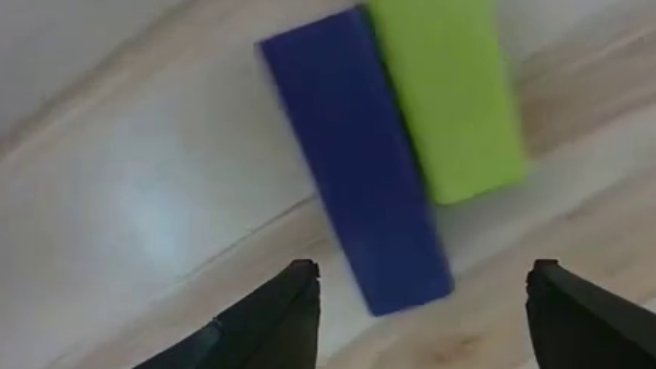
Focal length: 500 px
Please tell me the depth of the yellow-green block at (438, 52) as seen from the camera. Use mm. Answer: 104 mm
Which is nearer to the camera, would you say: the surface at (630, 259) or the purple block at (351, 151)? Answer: the purple block at (351, 151)
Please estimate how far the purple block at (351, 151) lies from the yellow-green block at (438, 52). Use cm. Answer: 2.9 cm
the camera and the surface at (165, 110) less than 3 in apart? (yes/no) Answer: no
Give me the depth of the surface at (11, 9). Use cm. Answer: 12.0 cm
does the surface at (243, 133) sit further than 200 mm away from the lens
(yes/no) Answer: no
